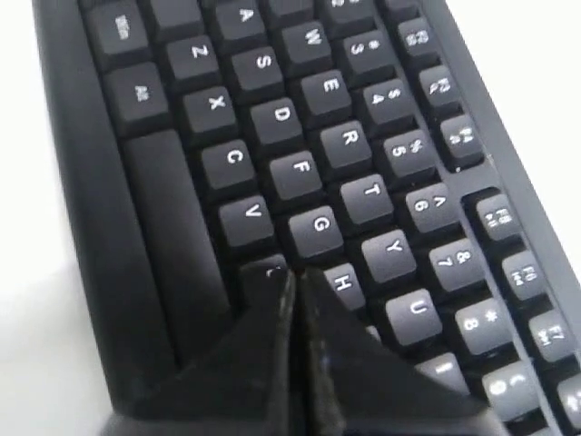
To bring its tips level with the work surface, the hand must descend 0.03 m.
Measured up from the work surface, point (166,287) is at 0.02 m.
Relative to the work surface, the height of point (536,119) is 0.00 m.
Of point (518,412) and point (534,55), point (518,412) is higher.
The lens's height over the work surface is 0.15 m.
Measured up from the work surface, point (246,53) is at 0.02 m.
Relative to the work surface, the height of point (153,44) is 0.02 m.
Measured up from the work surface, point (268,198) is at 0.02 m.
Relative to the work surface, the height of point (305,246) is 0.02 m.
